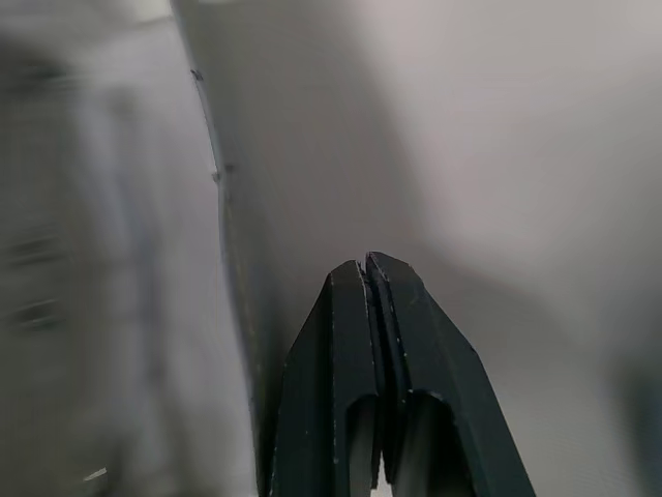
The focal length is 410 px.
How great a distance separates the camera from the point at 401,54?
0.389ft

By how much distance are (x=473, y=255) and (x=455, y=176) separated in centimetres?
2.1

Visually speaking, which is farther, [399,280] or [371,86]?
[371,86]

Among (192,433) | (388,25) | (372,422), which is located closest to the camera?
(372,422)

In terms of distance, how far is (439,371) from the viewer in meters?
0.061

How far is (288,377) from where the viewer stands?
63 mm

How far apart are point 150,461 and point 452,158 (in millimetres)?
101

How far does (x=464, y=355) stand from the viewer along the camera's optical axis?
2.57 inches

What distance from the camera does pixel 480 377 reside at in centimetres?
6.3

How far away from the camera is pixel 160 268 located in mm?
103

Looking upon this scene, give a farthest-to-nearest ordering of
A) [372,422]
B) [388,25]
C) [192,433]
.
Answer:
[388,25], [192,433], [372,422]

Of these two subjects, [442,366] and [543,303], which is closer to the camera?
[442,366]

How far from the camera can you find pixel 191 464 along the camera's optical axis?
0.085m

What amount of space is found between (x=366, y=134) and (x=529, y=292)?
0.058 meters

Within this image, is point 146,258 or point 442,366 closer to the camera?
point 442,366

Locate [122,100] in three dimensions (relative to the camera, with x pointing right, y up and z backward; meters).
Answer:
(-0.059, 0.043, -0.118)

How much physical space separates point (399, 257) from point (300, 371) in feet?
0.159

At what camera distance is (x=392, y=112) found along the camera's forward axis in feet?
0.375

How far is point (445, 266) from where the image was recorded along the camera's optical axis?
10.1 centimetres

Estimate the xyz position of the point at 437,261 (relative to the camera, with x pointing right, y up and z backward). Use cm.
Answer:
(2.8, -0.3, -10.2)

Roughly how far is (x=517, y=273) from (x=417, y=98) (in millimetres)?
55

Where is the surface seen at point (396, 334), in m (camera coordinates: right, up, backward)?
(0.012, -0.014, -0.067)
